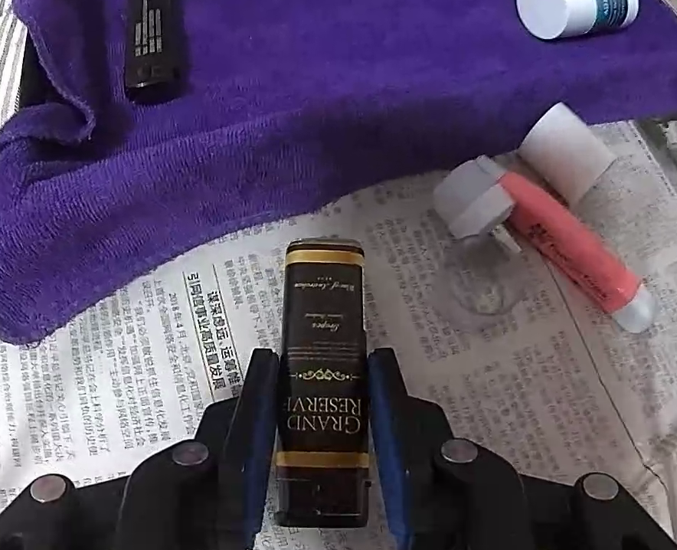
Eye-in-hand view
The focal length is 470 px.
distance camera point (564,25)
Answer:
about 18.6 centimeters
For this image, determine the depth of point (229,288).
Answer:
about 14.6 centimeters
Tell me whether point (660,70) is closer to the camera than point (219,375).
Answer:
no
